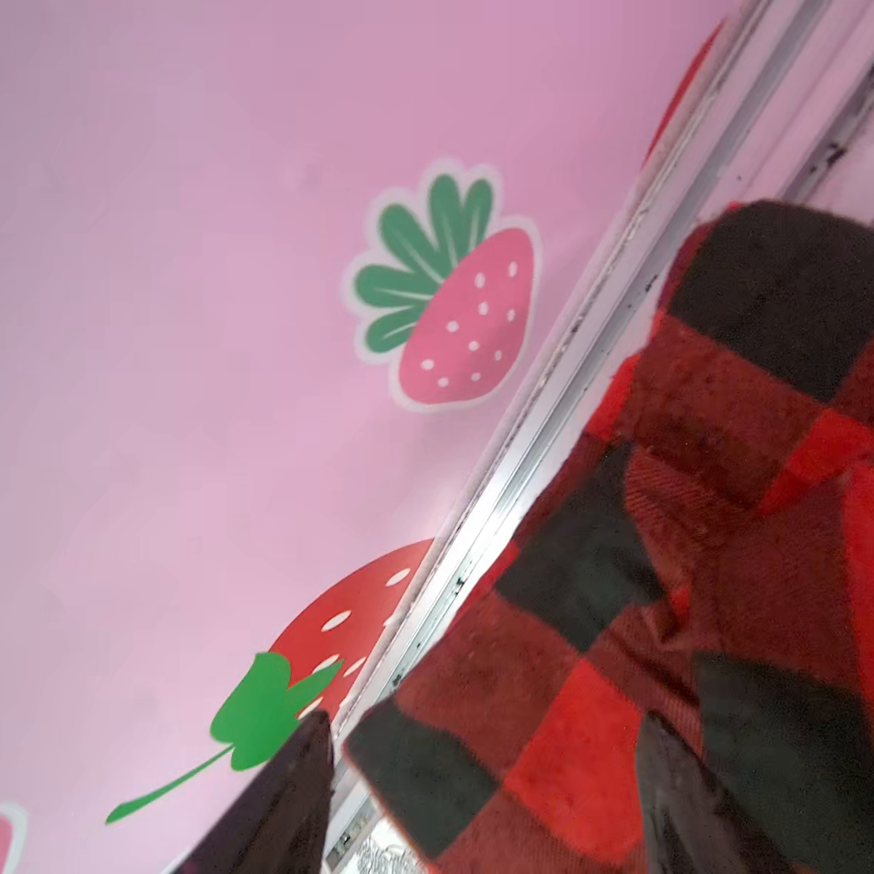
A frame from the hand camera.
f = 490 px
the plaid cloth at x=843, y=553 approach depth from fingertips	0.6 cm
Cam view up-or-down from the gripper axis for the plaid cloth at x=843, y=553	up
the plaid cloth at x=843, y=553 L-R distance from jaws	6.2 cm to the right
